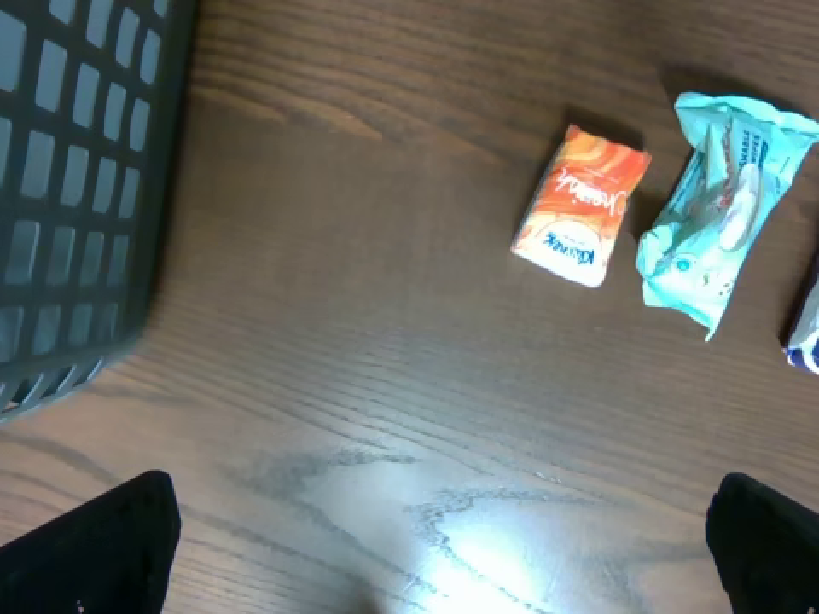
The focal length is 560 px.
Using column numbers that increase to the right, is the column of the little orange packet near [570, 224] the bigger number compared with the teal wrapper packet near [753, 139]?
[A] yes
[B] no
[B]

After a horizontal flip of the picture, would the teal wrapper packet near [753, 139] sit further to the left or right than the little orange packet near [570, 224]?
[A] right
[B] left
[B]

